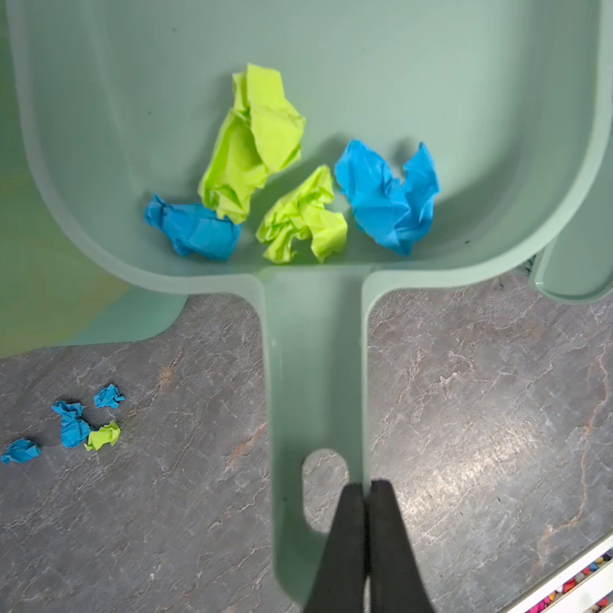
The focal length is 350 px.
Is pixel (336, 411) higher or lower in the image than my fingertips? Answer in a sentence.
Pixel (336, 411) is higher in the image.

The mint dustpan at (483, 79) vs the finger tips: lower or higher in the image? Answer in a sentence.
The mint dustpan at (483, 79) is higher in the image.

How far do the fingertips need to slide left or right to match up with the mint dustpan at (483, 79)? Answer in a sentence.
Relative to the jaws, the side-to-side position of the mint dustpan at (483, 79) is 0.04 meters right.

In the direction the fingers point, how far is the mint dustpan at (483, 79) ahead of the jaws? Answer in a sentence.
Along the gripper's pointing direction, the mint dustpan at (483, 79) lies ahead of the fingertips by 0.07 meters.

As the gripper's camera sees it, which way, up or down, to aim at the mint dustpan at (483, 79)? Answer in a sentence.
From the wrist cam's viewpoint, getting the tool on the mint dustpan at (483, 79) means going up.

